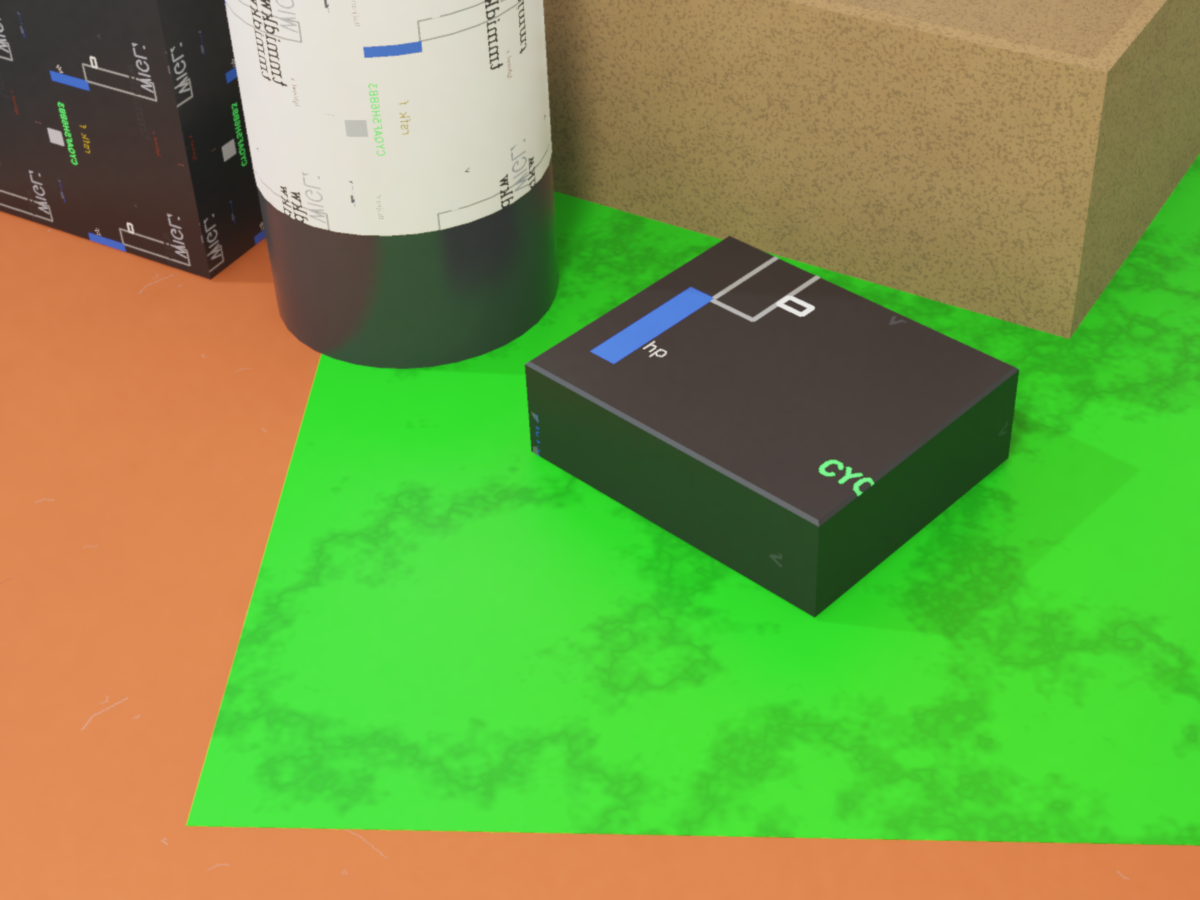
<question>distance from camera to the box @ column 772, row 419?
(1) 0.62 m
(2) 0.42 m</question>
<answer>(2)</answer>
<question>does point column 1137, row 237 sit closer to the lens than point column 558, row 442 does
(1) Yes
(2) No</question>
<answer>(2)</answer>
<question>I'd like the distance from the camera to point column 584, row 89.
(1) 1.10 m
(2) 2.32 m
(3) 0.53 m</question>
<answer>(3)</answer>
<question>i need the depth for point column 424, row 234
(1) 0.46 m
(2) 0.75 m</question>
<answer>(1)</answer>
<question>How far is point column 705, row 862 from me, looking through this camera?
(1) 1.30 m
(2) 0.69 m
(3) 2.48 m
(4) 0.36 m</question>
<answer>(4)</answer>
<question>Please report the distance between the lens and point column 225, row 170.
(1) 0.51 m
(2) 0.12 m
(3) 0.24 m
(4) 1.08 m</question>
<answer>(1)</answer>
<question>How much distance separates the camera from point column 581, row 314?
(1) 0.50 m
(2) 1.05 m</question>
<answer>(1)</answer>
